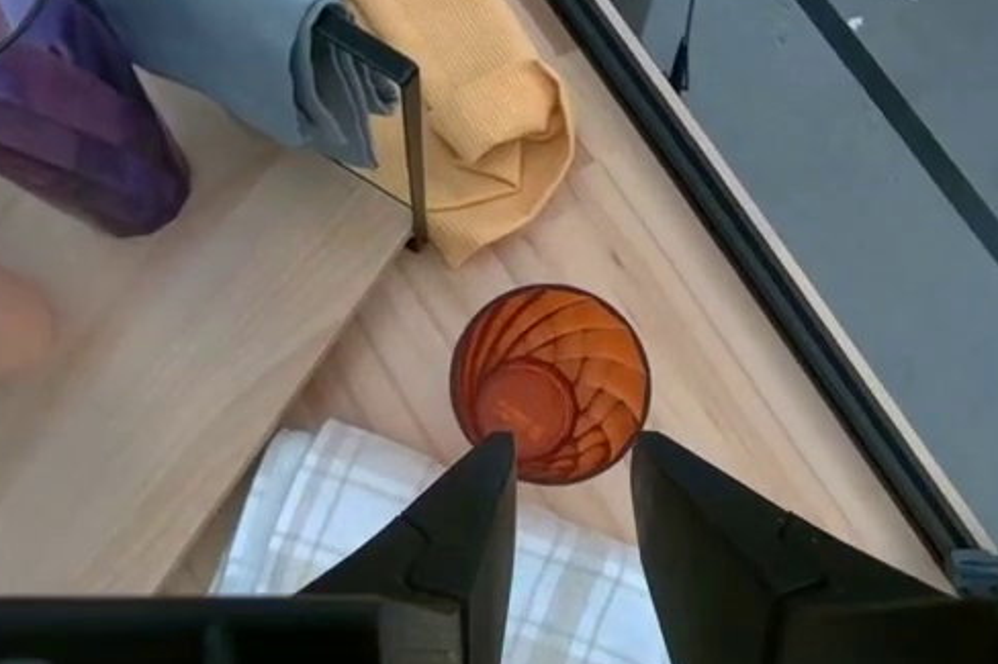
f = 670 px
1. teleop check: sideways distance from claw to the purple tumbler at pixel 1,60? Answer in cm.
Left by 17.7 centimetres.
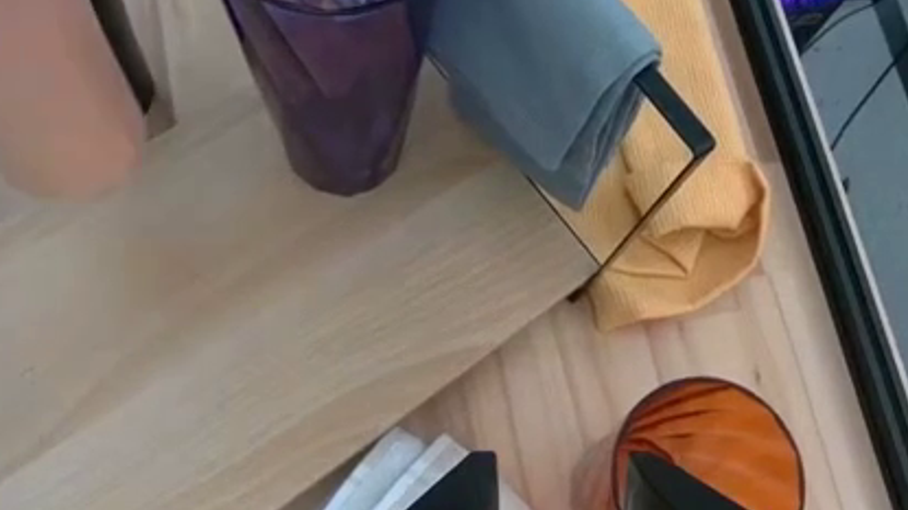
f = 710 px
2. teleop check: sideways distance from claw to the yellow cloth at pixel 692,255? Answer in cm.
Right by 10.6 centimetres.
